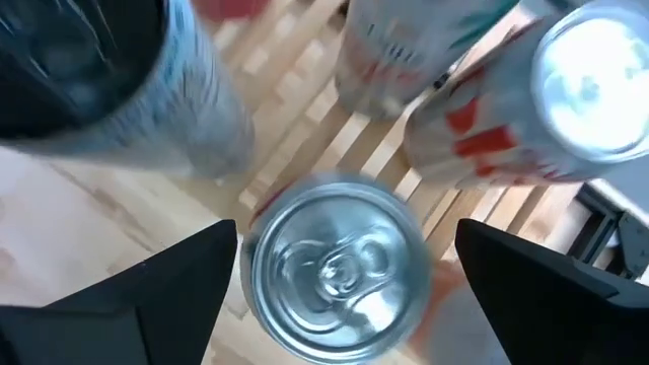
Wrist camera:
Question: Reading the picture as a north-up map, is the Coke can at (537,121) further north than the silver can at (337,264)?
(A) yes
(B) no
Answer: (A)

Question: In the camera's image, would moving the Coke can at (537,121) straight to the right head it toward the silver can at (337,264)?
(A) no
(B) yes
Answer: (A)

Question: Taking x to grow rightward, would the offset dx = x_centre - x_object for the Coke can at (537,121) be negative or positive?
(A) negative
(B) positive
Answer: (A)

